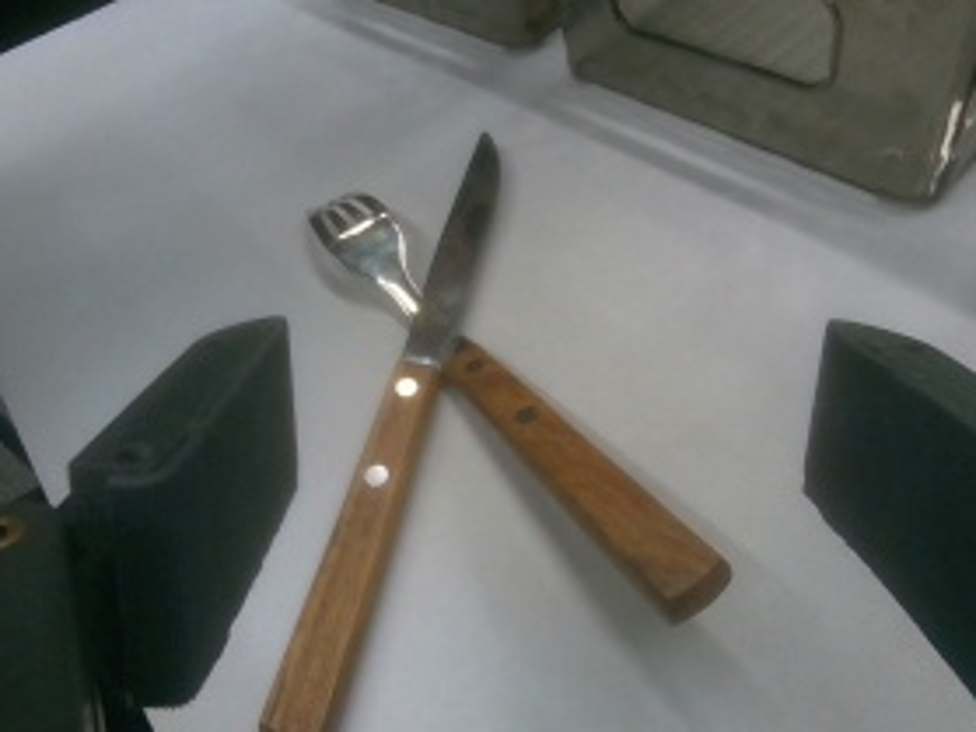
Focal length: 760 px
The wooden handle seen at <659, 551> lies at roughly fifteen centimetres from the camera.
